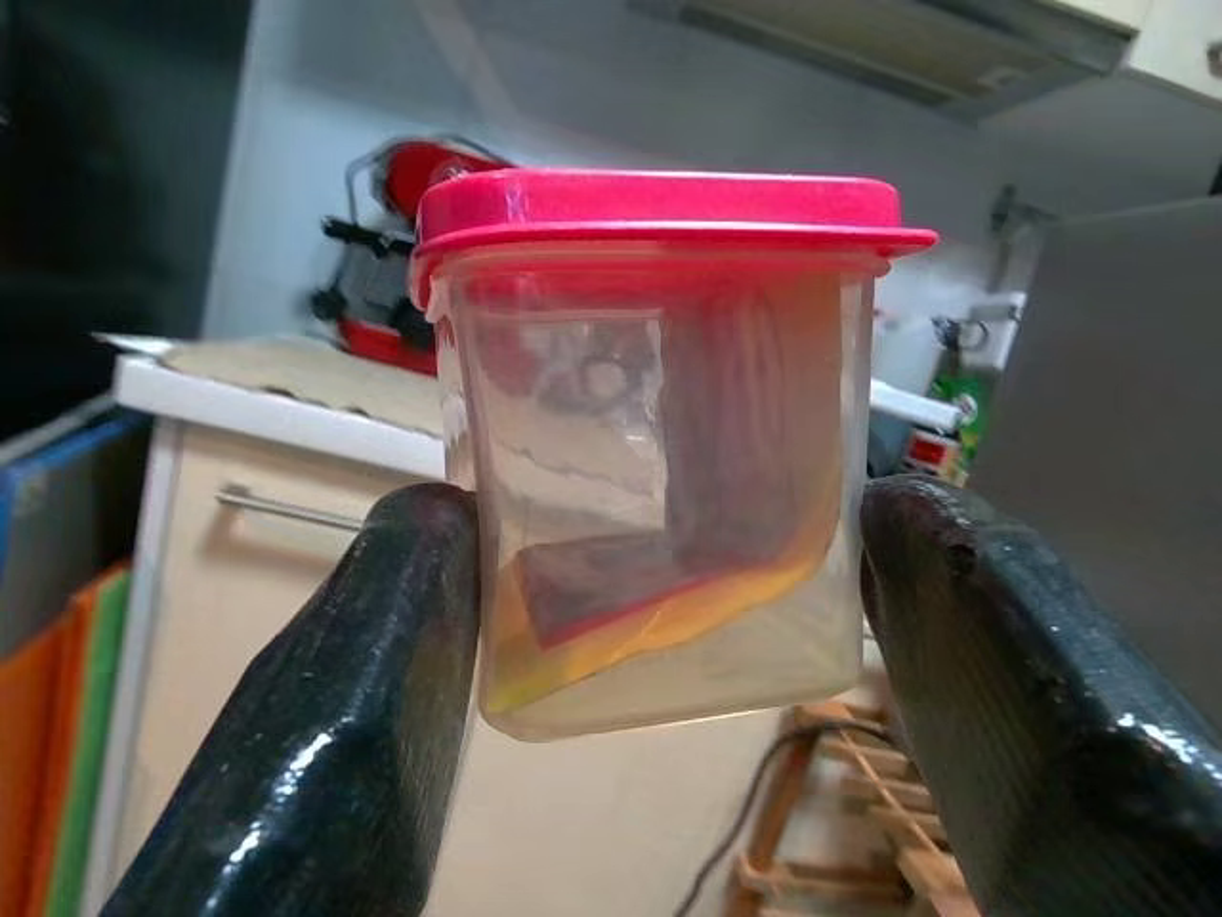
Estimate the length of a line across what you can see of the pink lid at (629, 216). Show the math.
True span ≈ 5.7 cm
Opposite edges: (417, 229), (896, 200)
Apparent span = sqrt((896 - 417)^2 + (229 - 200)^2) = 480 px
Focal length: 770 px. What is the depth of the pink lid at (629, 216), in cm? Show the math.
Depth = focal length * true span / apparent span = 770 * 5.7 / 480 = 9.1 cm
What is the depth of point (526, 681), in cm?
10.0
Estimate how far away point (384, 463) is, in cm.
63.9
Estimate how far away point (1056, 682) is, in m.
0.060
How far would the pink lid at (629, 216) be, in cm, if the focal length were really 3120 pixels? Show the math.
Depth = focal length * true span / apparent span = 3120 * 5.7 / 480 = 37.0 cm
